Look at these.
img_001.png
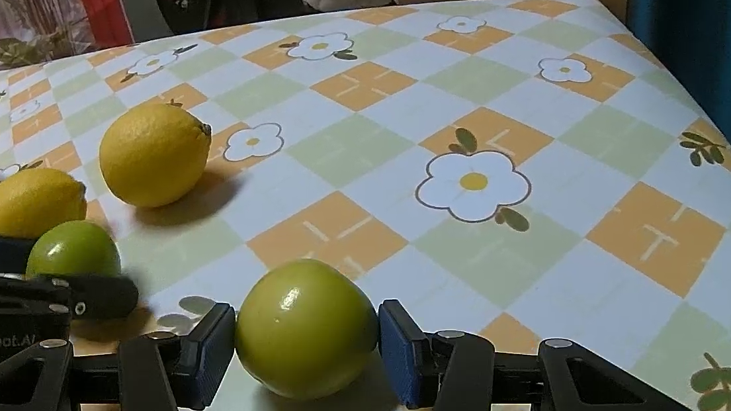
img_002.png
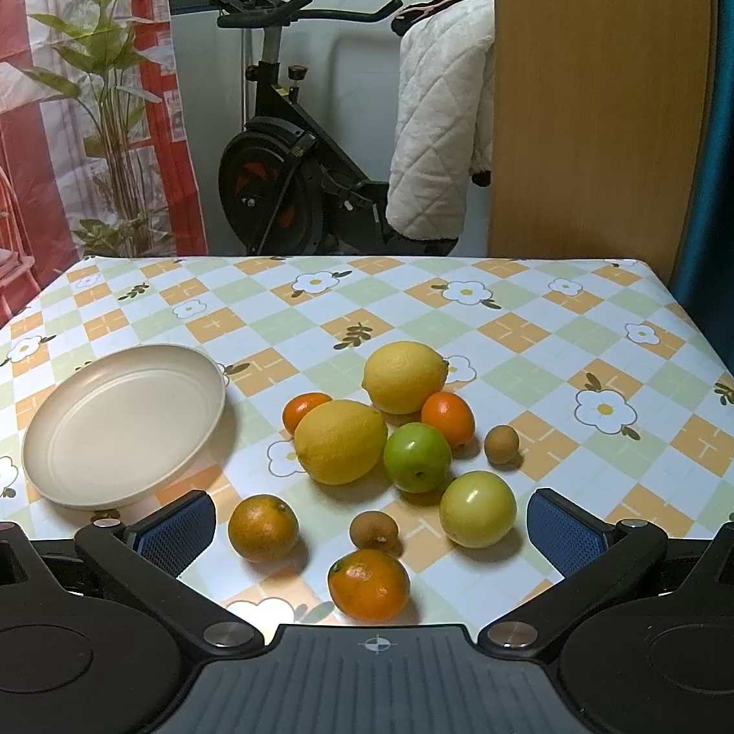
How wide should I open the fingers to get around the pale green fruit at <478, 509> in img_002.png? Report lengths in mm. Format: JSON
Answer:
{"value_mm": 47}
